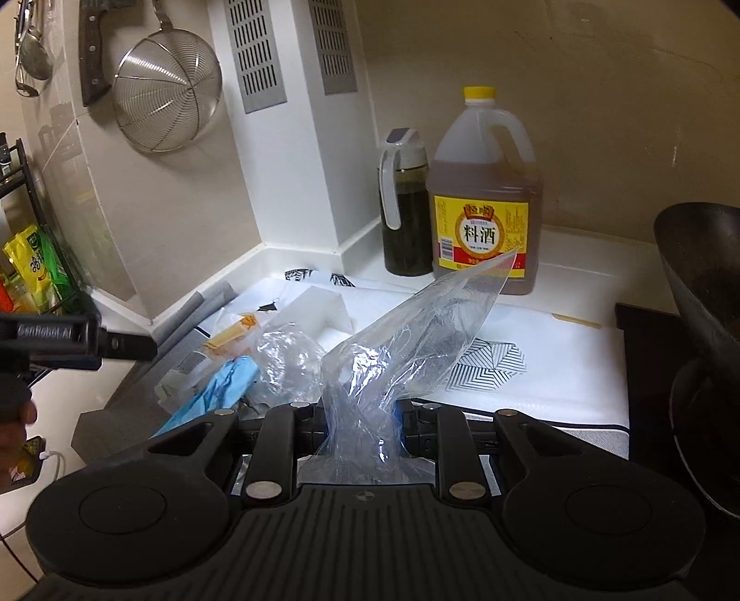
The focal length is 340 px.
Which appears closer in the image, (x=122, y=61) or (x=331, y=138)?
(x=122, y=61)

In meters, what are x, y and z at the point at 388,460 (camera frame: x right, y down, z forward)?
(0.006, 0.046, 0.100)

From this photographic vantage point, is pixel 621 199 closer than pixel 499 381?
No

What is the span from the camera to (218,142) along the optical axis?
40.9cm

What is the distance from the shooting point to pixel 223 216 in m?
0.450

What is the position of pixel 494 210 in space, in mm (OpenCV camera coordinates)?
(138, -111, 356)

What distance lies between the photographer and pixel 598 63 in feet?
0.908

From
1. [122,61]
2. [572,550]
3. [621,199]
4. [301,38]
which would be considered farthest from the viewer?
[621,199]

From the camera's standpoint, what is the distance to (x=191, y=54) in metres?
0.274

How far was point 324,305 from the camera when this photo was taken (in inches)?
13.60

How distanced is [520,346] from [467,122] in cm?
25.0

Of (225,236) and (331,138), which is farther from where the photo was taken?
(225,236)

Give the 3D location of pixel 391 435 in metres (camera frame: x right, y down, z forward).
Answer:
(0.007, 0.040, 0.105)

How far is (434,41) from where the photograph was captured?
14.20 inches

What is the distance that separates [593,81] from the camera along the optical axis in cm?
29.5

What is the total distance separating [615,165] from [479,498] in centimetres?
47.5

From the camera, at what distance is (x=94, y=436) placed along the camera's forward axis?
0.270 m

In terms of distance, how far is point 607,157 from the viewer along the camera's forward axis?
0.343 metres

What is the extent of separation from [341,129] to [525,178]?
0.795ft

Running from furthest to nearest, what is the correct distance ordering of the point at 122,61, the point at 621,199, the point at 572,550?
the point at 621,199
the point at 122,61
the point at 572,550

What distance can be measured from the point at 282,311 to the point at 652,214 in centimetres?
49.2

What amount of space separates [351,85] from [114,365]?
0.527 metres

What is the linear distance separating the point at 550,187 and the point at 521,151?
112 mm
